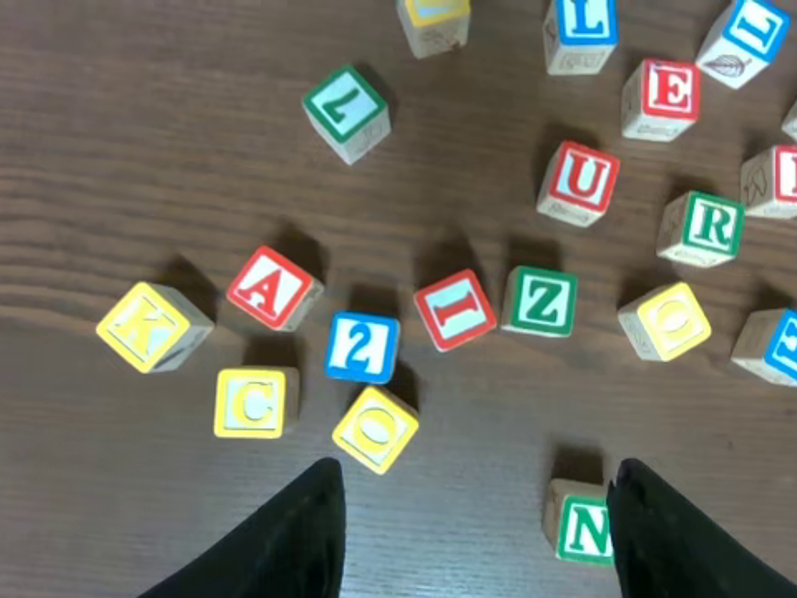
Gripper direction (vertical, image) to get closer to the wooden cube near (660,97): up.
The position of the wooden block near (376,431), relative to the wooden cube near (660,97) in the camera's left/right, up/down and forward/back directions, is 13.8 centimetres to the left, 16.2 centimetres down and 2.5 centimetres back.
